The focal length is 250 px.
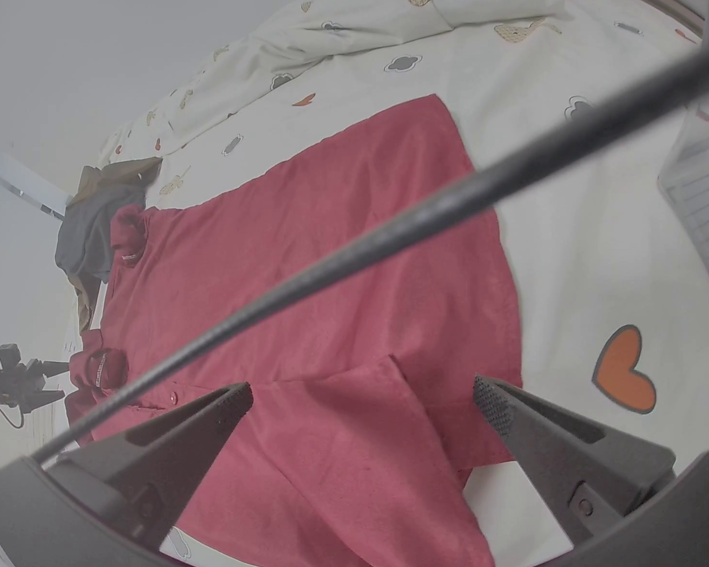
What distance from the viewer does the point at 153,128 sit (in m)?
0.631

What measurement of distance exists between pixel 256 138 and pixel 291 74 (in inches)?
6.48

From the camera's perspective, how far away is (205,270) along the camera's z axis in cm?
23.8

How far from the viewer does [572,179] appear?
11.6 centimetres

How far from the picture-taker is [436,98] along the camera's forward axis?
6.05 inches

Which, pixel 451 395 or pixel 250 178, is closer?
pixel 451 395

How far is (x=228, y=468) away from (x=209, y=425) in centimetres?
12.6

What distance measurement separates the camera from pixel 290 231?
18.5 centimetres

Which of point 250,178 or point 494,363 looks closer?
point 494,363

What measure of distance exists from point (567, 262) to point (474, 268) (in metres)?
0.054

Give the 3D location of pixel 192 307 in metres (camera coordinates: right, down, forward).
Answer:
(-0.159, 0.025, 0.222)

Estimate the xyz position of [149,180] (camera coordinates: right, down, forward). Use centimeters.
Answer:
(-55.3, -26.4, 52.5)

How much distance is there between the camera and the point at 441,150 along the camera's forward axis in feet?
0.457

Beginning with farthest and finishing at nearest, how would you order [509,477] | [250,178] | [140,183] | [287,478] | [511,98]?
[140,183] > [250,178] > [511,98] > [287,478] > [509,477]

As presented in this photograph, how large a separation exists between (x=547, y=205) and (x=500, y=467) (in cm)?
14.3

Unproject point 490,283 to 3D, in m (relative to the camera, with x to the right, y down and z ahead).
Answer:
(0.066, 0.001, 0.112)

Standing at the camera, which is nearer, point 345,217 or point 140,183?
point 345,217

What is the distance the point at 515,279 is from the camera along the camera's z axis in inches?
4.64

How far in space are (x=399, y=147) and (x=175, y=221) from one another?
0.292 meters

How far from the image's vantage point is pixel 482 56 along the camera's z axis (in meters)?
0.182

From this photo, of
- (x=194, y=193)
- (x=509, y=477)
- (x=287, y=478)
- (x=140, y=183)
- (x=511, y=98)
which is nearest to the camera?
(x=509, y=477)

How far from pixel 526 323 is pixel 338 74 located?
37.3 cm

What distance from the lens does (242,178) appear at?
0.924 feet
